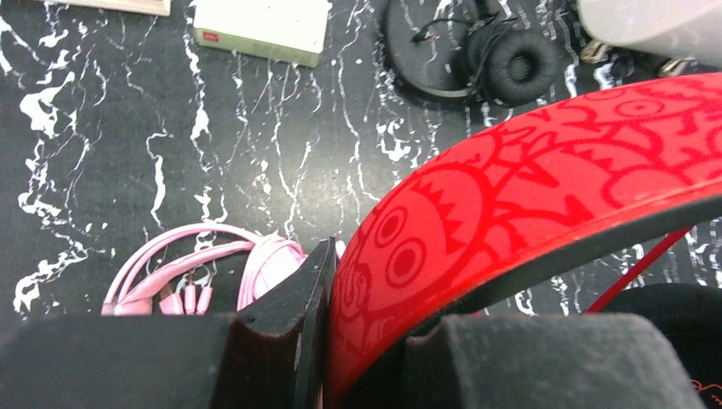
Please report the distance between the lens and the point at <105, 163>.
approx. 313 mm
Please report the distance between the lens and the point at <25, 196>.
approx. 296 mm
Please report the distance between the lens and the point at <43, 118>.
approx. 304 mm
